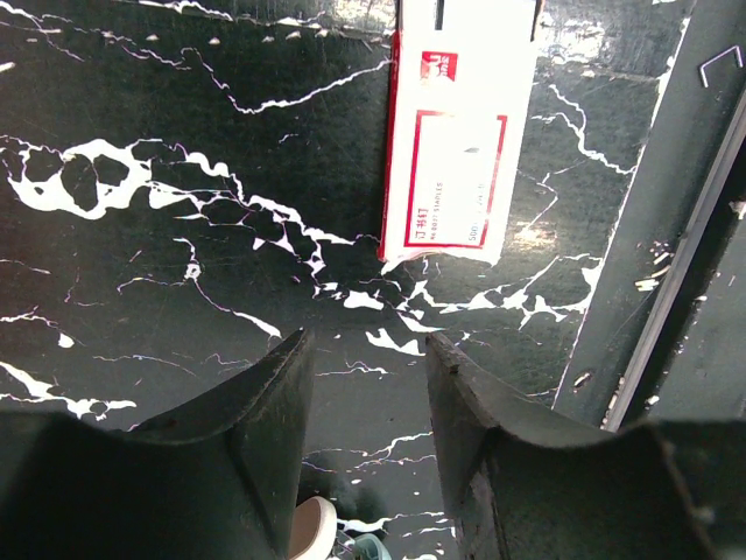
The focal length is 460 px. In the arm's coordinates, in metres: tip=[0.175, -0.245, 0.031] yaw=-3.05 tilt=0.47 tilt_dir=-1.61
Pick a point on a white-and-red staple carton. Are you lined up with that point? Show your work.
White-and-red staple carton: at (464, 53)
Going straight down, the gripper lands at: (365, 312)
Gap right in the image: about 0.026 m
Gap up in the image: about 0.087 m
Image right, in the arm's axes = (cos(yaw), sin(yaw)) = (cos(-3.05), sin(-3.05)) = (-0.996, -0.091)
Image up, in the arm's axes = (-sin(yaw), cos(yaw)) = (0.091, -0.996)
Move = gap right * image right + gap up * image up = 0.026 * (-0.996, -0.091) + 0.087 * (0.091, -0.996) = (-0.018, -0.089) m
Goal = tip + move = (0.175, -0.245) + (-0.018, -0.089) = (0.157, -0.334) m
Length of the move = sqrt((-0.018)^2 + (-0.089)^2) = 0.091 m
Lined up (within 0.02 m)? 0.091 >= 0.02, so no
